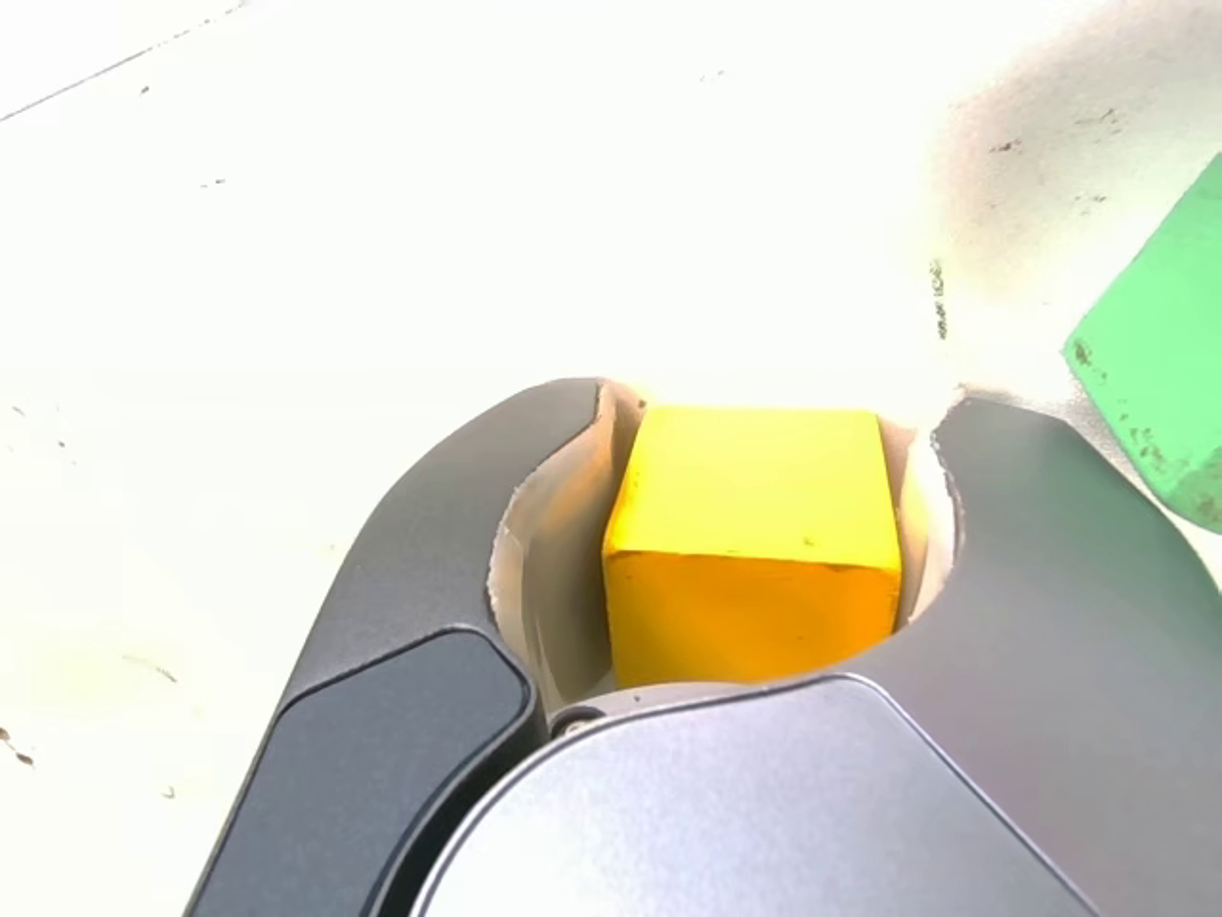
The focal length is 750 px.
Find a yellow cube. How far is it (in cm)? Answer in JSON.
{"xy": [755, 518], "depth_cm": 10.5}
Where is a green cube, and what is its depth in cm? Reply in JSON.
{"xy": [1161, 365], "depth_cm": 9.2}
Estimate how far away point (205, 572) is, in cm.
19.0
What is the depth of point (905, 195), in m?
0.108
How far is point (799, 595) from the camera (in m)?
0.101
